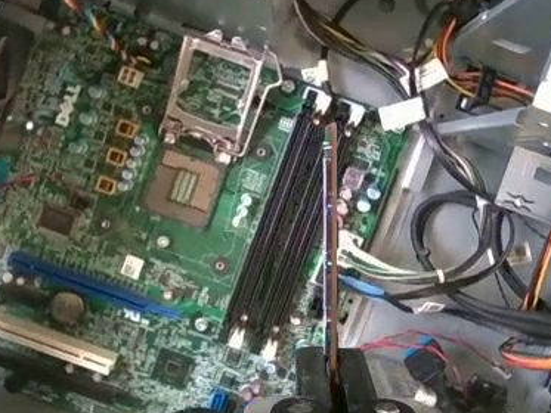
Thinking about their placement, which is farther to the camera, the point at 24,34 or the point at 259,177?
the point at 259,177

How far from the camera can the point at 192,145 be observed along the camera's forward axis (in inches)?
14.09

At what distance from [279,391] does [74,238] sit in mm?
161

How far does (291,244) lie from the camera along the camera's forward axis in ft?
1.17

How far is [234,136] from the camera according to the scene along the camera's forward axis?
0.35 meters

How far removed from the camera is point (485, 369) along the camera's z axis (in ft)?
1.24

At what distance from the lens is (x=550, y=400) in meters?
0.38

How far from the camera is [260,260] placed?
35.9 cm

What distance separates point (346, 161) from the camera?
35.6cm

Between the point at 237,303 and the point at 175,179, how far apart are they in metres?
0.09

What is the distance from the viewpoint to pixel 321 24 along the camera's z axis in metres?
0.34

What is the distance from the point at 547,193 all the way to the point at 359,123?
11.3 centimetres

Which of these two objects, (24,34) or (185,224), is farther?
(185,224)

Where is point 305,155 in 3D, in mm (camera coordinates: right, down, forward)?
(18, -31, 353)

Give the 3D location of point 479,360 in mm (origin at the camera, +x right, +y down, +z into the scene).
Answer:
(133, 101, 379)

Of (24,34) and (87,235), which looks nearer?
(24,34)

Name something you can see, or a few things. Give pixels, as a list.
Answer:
- ram [330,254]
